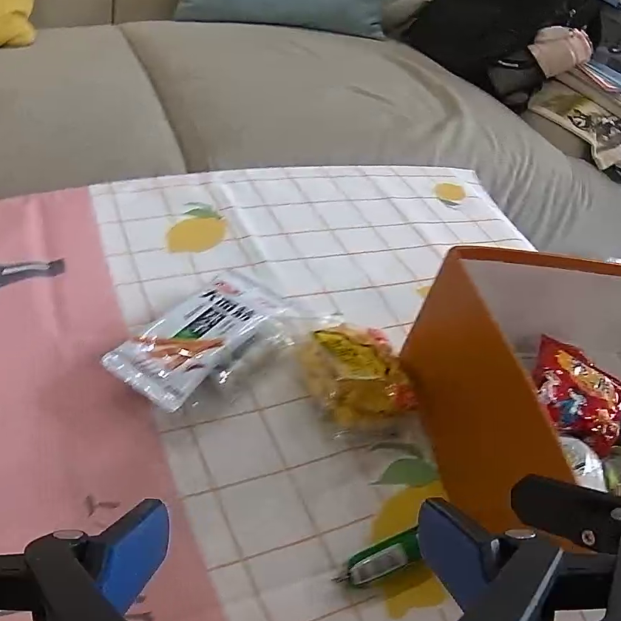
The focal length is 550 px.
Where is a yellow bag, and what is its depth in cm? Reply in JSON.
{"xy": [353, 379], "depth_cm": 35.7}
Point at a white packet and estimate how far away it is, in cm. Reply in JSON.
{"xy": [201, 345], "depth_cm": 36.2}
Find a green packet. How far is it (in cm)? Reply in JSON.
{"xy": [381, 557], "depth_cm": 30.0}
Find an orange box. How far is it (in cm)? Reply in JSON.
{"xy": [475, 387], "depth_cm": 32.6}
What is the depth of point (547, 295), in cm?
40.4
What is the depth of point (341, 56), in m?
0.870
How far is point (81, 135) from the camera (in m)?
0.573
